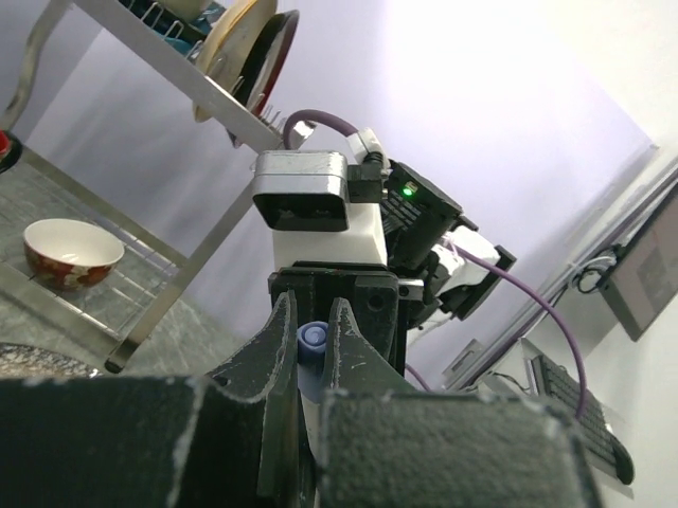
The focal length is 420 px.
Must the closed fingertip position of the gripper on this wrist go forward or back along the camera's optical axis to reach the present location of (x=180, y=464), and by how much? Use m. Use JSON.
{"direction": "back", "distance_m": 0.117}

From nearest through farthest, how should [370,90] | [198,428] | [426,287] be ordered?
1. [198,428]
2. [426,287]
3. [370,90]

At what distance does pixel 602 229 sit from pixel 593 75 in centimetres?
30.6

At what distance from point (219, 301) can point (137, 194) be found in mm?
278

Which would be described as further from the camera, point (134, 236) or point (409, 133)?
point (409, 133)

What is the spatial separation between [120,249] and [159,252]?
18.6 cm

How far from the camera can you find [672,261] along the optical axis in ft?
2.437

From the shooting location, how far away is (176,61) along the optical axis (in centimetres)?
44.7

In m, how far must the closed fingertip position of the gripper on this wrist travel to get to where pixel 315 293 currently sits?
0.052

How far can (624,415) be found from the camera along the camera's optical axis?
963 mm

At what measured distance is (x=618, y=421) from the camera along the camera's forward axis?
0.942 meters

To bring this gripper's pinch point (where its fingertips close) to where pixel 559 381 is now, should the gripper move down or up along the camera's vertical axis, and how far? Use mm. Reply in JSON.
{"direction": "down", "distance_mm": 201}

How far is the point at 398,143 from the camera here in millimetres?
827

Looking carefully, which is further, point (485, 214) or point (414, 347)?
point (414, 347)

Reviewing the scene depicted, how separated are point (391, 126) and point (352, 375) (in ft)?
2.626

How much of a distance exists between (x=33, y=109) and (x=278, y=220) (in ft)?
2.900

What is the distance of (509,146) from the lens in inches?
32.77

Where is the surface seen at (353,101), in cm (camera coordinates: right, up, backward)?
(3.1, 30.7, -81.4)

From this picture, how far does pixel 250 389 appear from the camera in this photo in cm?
6.9

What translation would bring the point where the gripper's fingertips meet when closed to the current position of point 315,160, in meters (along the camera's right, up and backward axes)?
(-0.004, 0.059, -0.030)

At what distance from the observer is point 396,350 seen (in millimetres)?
224

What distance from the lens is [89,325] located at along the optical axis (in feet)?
1.732

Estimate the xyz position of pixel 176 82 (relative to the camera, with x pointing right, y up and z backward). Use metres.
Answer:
(-0.178, 0.193, -0.454)

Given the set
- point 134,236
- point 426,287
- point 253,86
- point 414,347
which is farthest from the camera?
point 414,347

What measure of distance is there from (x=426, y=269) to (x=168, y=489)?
0.322m

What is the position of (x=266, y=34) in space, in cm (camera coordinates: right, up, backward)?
(-8.7, 27.3, -50.5)

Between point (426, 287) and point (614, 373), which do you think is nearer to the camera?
point (426, 287)
